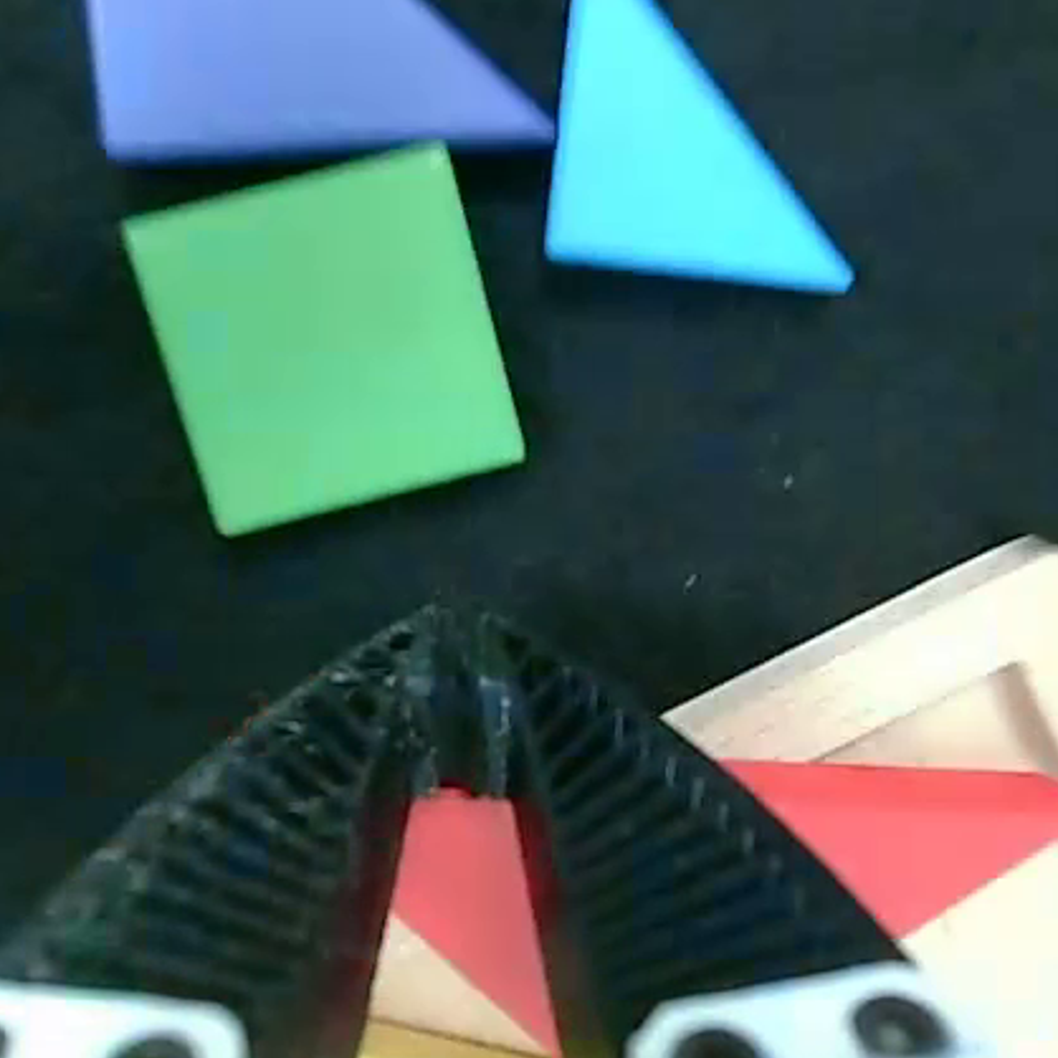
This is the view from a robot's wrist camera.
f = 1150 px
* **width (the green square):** 3.6 cm
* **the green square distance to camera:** 12.7 cm
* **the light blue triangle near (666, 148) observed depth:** 13.3 cm
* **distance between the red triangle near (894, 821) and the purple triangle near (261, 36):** 11.7 cm
